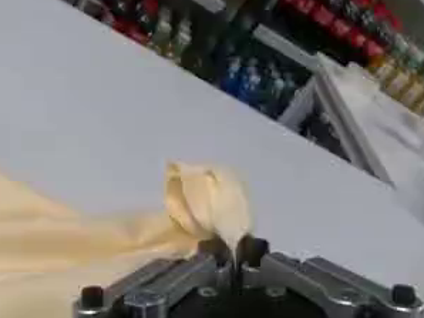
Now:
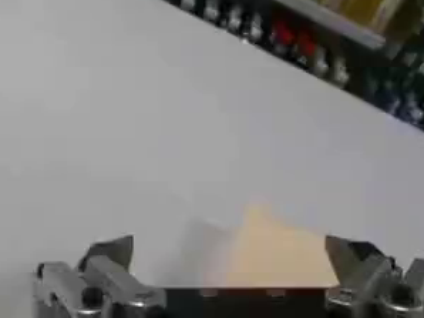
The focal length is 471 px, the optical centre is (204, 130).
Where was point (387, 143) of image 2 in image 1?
[163, 92]
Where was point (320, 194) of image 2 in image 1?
[51, 134]
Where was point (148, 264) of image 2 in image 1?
out of view
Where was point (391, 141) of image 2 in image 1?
[169, 91]
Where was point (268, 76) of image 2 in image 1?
[39, 16]
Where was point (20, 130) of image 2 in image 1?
out of view
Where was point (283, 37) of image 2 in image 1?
out of view
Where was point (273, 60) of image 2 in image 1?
[56, 3]
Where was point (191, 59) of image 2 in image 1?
out of view
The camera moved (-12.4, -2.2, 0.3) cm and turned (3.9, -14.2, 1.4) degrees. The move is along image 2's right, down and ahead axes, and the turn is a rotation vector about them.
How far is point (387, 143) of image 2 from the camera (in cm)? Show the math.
In image 1: (163, 92)
Lens distortion: small
With the camera's turn undone = (163, 92) rotated by (-3.9, 14.2, -1.4) degrees = (280, 124)
Parallax in x = 280 - 387 = -107 px
Pixels from centre = 280 - 204 = 76 px
Depth = (focal length * move right - pixels from centre * move ahead) / parallax = (471 * (-12.4) - 76 * 0.3) / (-107) = (-5840.4 - 22.8) / (-107) = -5863.2 / (-107) = 54.8 cm
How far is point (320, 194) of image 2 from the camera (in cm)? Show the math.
In image 1: (51, 134)
Lens distortion: small
With the camera's turn undone = (51, 134) rotated by (-3.9, 14.2, -1.4) degrees = (173, 168)
Parallax in x = 173 - 320 = -147 px
Pixels from centre = 173 - 204 = -31 px
Depth = (focal length * move right - pixels from centre * move ahead) / parallax = (471 * (-12.4) - (-31) * 0.3) / (-147) = (-5840.4 - (-9.3)) / (-147) = -5831.1 / (-147) = 39.7 cm
